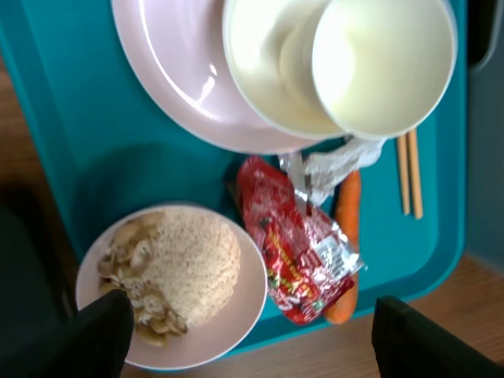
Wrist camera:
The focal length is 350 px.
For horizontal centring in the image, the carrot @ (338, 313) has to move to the left.
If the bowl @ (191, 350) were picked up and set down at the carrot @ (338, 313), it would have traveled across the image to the right.
